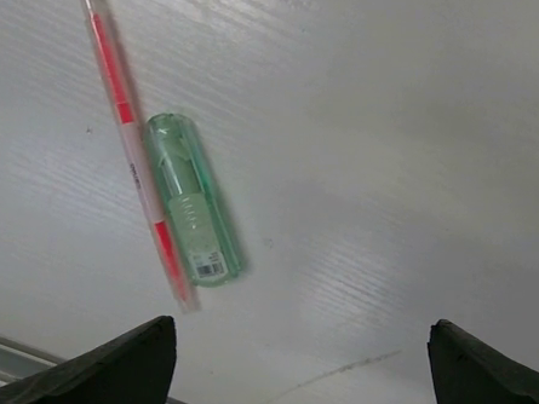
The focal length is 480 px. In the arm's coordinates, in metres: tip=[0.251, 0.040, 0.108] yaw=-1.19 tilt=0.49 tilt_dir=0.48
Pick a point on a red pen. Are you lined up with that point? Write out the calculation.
Red pen: at (110, 64)
Spot straight below the gripper: (319, 233)
Offset right in the image ≈ -0.092 m
Offset up in the image ≈ 0.079 m
Image right, in the arm's axes = (cos(yaw), sin(yaw)) = (cos(-1.19), sin(-1.19)) = (0.372, -0.928)
Image up, in the arm's axes = (-sin(yaw), cos(yaw)) = (0.928, 0.372)
Move = offset right · image right + offset up · image up = -0.092 · (0.372, -0.928) + 0.079 · (0.928, 0.372) = (0.039, 0.115) m
Target = tip + move = (0.251, 0.040) + (0.039, 0.115) = (0.290, 0.155) m
Distance to move = √(0.039² + 0.115²) = 0.121 m
Lined up (within 0.02 m)? 0.121 ≥ 0.02, so no
